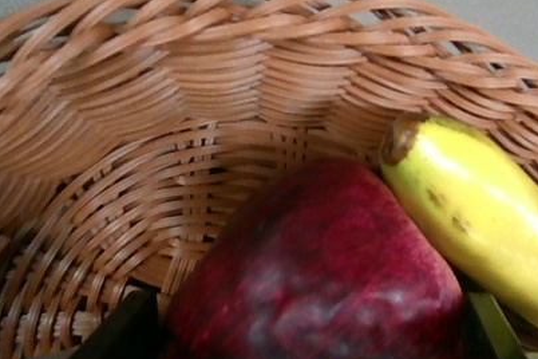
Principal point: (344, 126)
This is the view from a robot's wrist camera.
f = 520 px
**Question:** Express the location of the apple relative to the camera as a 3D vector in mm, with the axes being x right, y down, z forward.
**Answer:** (-7, 40, 123)

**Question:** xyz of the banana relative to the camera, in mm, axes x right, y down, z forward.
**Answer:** (49, 37, 148)

